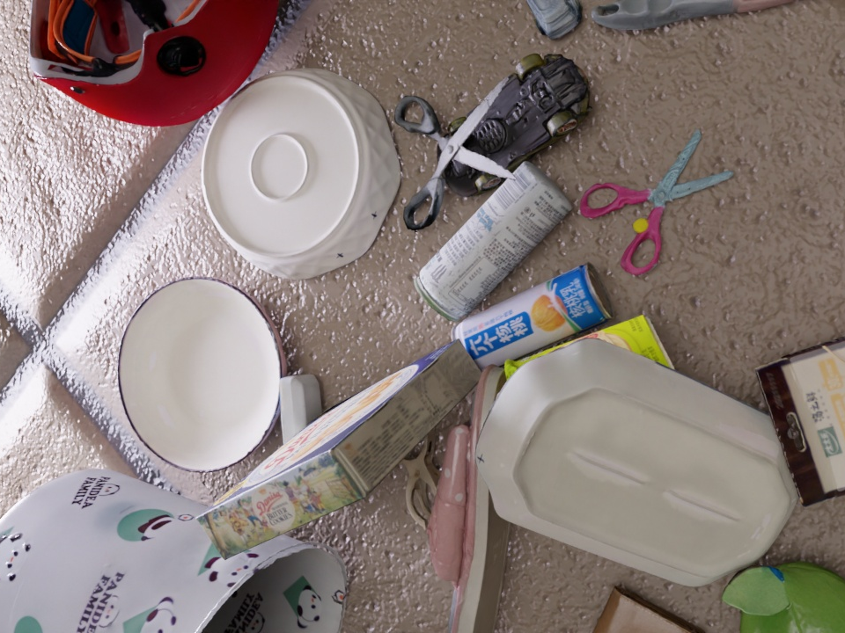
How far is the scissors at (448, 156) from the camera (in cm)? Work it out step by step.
Edge pixels: (509, 77), (406, 226)
True size across the line of sight ~ 15.7 cm
Apparent size = sqrt((509 - 406)**2 + (226 - 77)**2) = 181 px
Focal length ~ 810 px
Distance = focal length * true size / apparent size = 810 * 15.7 / 181 = 70.3 cm
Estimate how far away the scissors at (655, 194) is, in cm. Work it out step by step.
Edge pixels: (587, 218), (701, 131)
True size across the line of sight ~ 12.1 cm
Apparent size = sqrt((701 - 587)**2 + (218 - 131)**2) = 143 px
Distance = focal length * true size / apparent size = 810 * 12.1 / 143 = 68.5 cm
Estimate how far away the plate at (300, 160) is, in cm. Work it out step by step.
Edge pixels: (301, 68), (301, 279)
True size across the line of sight ~ 20.0 cm
Apparent size = 279 - 68 = 211 px
Distance = focal length * true size / apparent size = 810 * 20.0 / 211 = 76.8 cm
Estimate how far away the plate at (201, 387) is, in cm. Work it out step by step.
Edge pixels: (201, 277), (201, 473)
True size across the line of sight ~ 19.4 cm
Apparent size = 473 - 277 = 196 px
Distance = focal length * true size / apparent size = 810 * 19.4 / 196 = 80.2 cm
